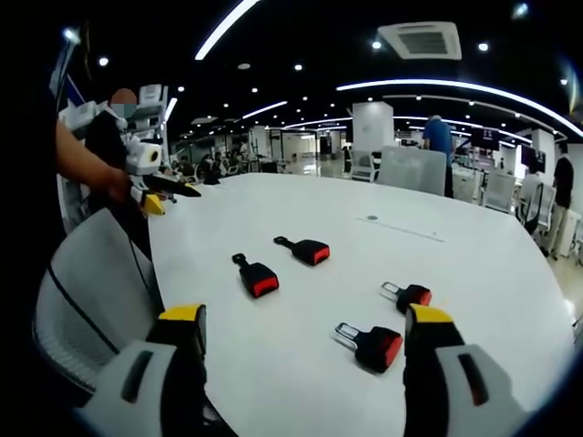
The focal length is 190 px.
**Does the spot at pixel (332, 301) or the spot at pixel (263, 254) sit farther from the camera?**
the spot at pixel (263, 254)

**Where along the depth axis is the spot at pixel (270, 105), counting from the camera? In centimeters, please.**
about 492.5 centimetres

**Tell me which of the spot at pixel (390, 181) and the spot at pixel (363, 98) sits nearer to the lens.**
the spot at pixel (390, 181)

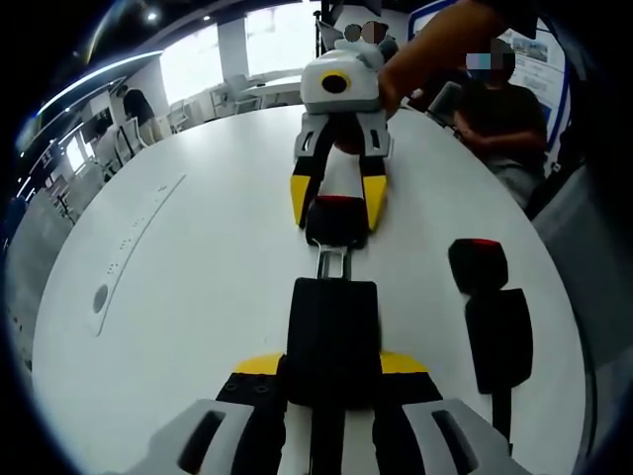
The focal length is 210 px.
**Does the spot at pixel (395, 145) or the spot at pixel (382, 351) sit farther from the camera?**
the spot at pixel (395, 145)

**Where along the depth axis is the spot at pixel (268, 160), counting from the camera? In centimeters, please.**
about 28.4 centimetres

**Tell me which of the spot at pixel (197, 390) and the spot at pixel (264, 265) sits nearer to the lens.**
the spot at pixel (197, 390)

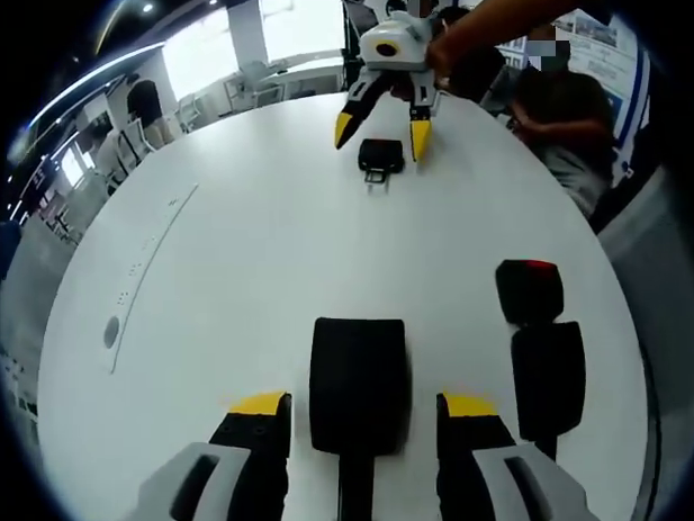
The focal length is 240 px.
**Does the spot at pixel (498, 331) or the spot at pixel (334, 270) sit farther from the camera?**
the spot at pixel (334, 270)

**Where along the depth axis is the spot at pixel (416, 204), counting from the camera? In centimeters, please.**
about 22.2 centimetres

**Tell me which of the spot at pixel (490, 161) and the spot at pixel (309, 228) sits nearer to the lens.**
the spot at pixel (309, 228)

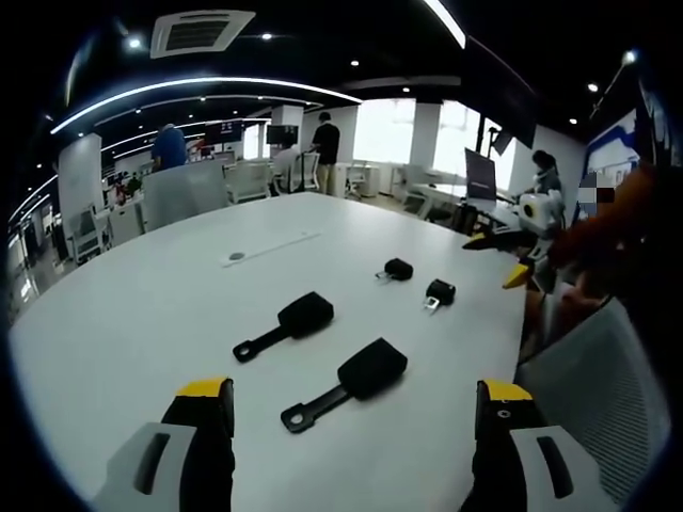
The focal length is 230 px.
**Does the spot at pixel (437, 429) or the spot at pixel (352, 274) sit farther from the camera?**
the spot at pixel (352, 274)

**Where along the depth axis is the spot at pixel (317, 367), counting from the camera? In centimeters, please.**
about 25.4 centimetres

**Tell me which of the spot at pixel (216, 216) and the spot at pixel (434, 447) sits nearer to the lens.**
the spot at pixel (434, 447)

